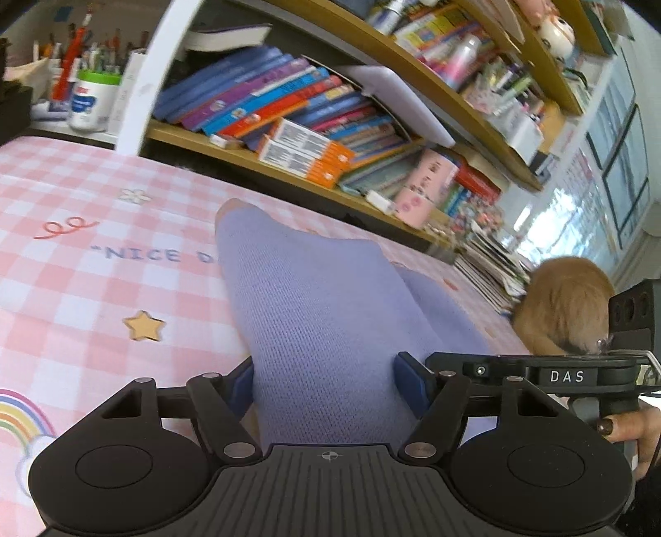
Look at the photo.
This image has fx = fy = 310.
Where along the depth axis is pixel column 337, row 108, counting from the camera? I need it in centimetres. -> Roughly 50.3 cm.
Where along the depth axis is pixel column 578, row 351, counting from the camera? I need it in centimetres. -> Roughly 46.4 cm.
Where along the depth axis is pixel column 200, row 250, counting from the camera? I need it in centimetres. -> Roughly 26.0 cm.
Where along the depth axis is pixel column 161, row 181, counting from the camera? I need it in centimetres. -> Roughly 33.1 cm.
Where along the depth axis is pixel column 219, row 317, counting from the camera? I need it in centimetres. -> Roughly 20.7 cm.
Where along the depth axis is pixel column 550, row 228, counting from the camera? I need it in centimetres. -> Roughly 138.0 cm.
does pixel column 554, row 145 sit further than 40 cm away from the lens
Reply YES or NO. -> YES.
